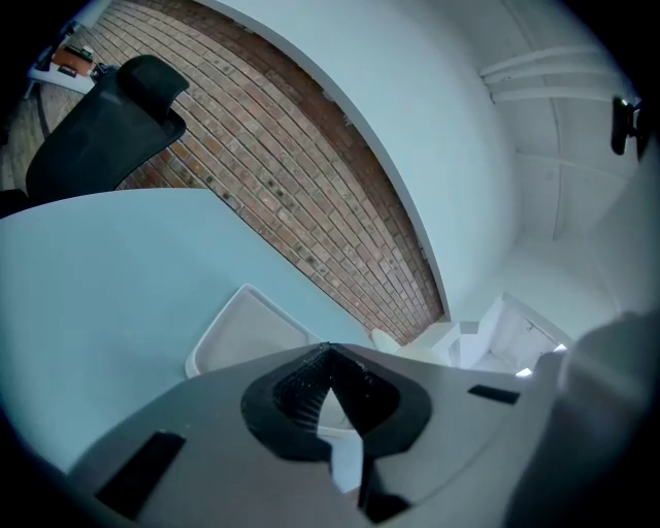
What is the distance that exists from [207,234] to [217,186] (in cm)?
39.8

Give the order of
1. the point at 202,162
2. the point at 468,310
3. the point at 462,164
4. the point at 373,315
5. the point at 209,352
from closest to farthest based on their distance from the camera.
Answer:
the point at 209,352 → the point at 202,162 → the point at 462,164 → the point at 373,315 → the point at 468,310

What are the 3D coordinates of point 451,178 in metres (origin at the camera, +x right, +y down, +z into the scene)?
(0.727, -0.521, 0.731)

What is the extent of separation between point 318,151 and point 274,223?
0.410 meters

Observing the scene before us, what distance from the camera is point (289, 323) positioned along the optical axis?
0.370 meters

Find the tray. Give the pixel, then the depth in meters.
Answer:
[242,335], 0.225 meters

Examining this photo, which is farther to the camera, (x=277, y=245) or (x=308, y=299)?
(x=277, y=245)

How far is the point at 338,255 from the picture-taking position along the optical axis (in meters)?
0.894

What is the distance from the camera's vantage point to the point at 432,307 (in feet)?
4.637

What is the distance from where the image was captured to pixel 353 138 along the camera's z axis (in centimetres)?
65.4

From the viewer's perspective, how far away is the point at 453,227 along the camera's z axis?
34.59 inches

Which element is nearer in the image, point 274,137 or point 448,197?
point 274,137

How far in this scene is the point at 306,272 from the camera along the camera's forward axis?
2.892 feet

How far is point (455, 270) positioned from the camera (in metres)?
1.064

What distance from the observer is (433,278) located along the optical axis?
122.9 centimetres

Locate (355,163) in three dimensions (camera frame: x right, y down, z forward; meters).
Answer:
(0.125, -0.521, 0.710)

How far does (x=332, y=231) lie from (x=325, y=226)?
50 mm

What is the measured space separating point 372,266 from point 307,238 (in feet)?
1.511
